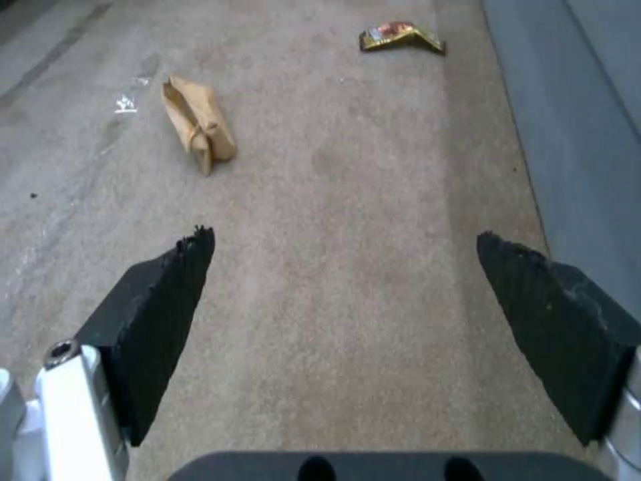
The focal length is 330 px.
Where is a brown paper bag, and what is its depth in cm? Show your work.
Pixel: (198, 121)
Endpoints: (177, 76), (218, 161)
Apparent size = √((218 − 177)² + (161 − 76)²) = 94 px
True size ≈ 16.1 cm
Depth = focal length × true size / apparent size = 330 × 16.1 / 94 = 56.5 cm
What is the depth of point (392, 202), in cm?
51.0
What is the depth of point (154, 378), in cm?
8.2
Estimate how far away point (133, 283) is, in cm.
8.6
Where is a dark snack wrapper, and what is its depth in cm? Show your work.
Pixel: (400, 36)
Endpoints: (360, 35), (435, 38)
Apparent size = √((435 − 360)² + (38 − 35)²) = 75 px
True size ≈ 17.3 cm
Depth = focal length × true size / apparent size = 330 × 17.3 / 75 = 76.1 cm
